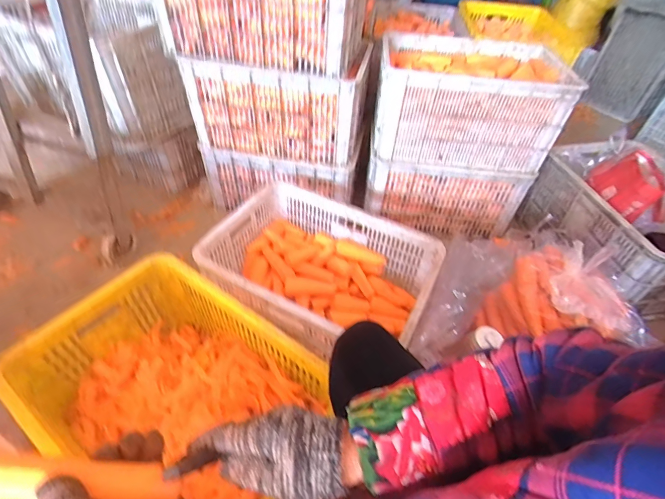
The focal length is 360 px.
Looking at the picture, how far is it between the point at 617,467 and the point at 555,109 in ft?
3.416

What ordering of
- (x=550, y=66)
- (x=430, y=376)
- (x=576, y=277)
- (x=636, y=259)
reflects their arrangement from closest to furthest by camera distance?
1. (x=430, y=376)
2. (x=576, y=277)
3. (x=636, y=259)
4. (x=550, y=66)

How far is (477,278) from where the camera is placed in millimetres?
1114

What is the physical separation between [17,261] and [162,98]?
70.5cm

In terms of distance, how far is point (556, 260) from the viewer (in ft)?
2.807

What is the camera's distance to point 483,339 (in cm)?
80.3

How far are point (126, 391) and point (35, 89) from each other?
1.103m

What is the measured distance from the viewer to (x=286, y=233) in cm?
108.9

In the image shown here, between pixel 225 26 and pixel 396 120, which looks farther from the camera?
pixel 396 120

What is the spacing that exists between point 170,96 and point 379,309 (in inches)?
37.51

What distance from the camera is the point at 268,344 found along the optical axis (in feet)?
2.386

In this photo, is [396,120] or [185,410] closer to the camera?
[185,410]

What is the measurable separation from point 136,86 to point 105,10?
552 mm

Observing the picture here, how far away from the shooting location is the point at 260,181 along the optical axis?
1235mm

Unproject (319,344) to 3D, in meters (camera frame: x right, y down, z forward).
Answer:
(-0.031, 0.220, 0.828)

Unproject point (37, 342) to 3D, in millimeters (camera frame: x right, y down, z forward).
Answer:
(-542, 172, 661)

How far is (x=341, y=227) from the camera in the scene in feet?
3.354

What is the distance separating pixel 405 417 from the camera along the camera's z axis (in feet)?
0.979

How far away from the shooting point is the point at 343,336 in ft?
1.846

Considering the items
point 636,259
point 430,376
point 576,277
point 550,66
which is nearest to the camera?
point 430,376

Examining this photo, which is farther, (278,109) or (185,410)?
(278,109)

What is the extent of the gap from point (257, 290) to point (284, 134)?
540 millimetres

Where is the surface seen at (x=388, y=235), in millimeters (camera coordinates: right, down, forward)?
(149, -37, 953)
